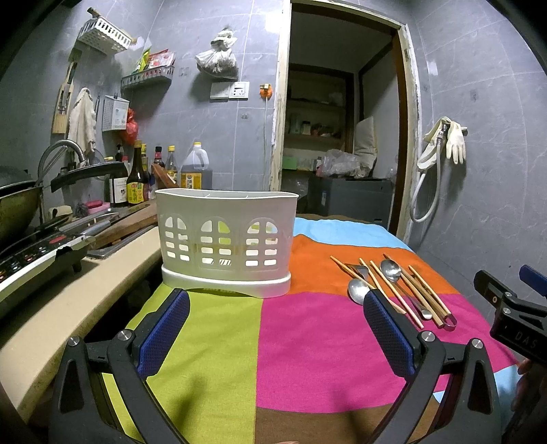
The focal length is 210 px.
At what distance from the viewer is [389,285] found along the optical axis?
282 millimetres

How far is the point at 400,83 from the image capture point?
0.828 m

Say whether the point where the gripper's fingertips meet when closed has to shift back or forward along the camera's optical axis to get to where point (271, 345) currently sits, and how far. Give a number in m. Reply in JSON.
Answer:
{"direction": "forward", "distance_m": 0.047}

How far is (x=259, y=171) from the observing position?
2.882 feet

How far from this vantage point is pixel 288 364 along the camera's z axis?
0.155 m

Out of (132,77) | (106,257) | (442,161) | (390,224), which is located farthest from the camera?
(390,224)

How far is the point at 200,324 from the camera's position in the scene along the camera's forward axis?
0.636 ft

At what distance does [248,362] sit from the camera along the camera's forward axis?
0.154 meters

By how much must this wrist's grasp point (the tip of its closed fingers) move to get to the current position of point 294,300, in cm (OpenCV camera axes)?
(2.5, 5.3, 12.3)

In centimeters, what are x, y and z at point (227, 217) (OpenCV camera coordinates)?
(-5.2, -1.5, 22.5)

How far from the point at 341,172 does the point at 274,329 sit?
1340 millimetres

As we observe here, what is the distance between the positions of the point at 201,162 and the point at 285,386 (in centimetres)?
82.4

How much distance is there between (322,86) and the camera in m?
1.848

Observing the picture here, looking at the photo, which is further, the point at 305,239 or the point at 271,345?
the point at 305,239

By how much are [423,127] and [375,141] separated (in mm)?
747

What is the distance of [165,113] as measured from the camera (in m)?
0.768

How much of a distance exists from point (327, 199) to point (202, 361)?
1.268 meters

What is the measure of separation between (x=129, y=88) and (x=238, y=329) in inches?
45.07

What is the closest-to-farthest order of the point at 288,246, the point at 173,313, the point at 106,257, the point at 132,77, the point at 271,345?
the point at 173,313, the point at 271,345, the point at 288,246, the point at 106,257, the point at 132,77

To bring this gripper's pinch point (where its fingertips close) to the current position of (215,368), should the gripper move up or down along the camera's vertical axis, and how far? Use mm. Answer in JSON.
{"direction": "down", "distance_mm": 80}

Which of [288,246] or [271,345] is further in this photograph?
[288,246]

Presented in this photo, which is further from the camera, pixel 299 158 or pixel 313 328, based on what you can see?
pixel 299 158

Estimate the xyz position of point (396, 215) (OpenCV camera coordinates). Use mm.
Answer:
(681, -86, 1031)

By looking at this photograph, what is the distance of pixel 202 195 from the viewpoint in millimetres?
284

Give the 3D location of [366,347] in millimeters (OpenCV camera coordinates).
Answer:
(92, 117, 172)

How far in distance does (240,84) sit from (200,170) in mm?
424

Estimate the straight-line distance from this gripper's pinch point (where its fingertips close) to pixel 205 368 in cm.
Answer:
9.9
